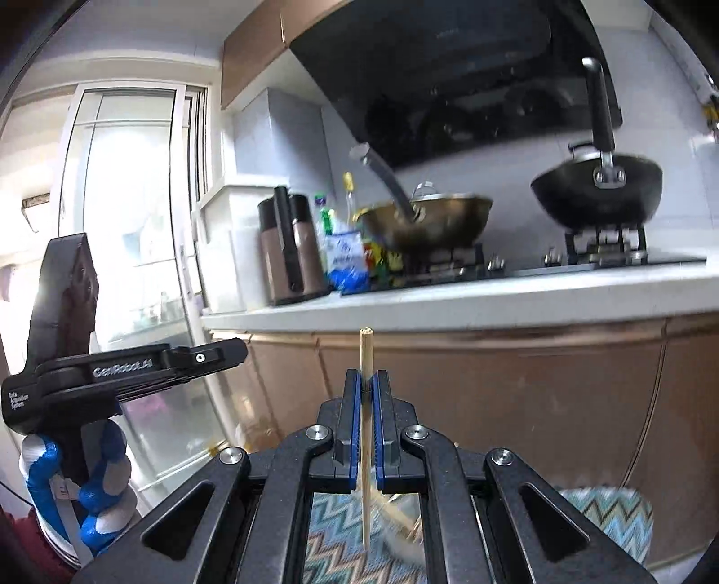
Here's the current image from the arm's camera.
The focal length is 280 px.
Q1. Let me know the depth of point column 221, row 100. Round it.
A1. About 32 inches from the camera.

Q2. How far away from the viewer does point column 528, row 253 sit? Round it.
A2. The camera is 30 inches from point column 528, row 253.

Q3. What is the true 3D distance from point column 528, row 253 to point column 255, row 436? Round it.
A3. About 43 inches.

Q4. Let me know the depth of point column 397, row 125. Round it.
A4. Approximately 30 inches.

